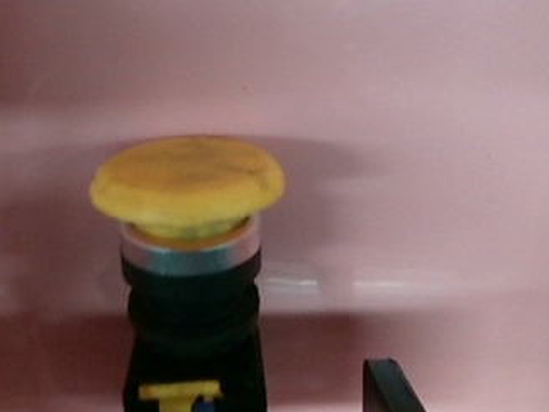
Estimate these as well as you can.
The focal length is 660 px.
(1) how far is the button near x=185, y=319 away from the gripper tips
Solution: Something like 1.5 in.
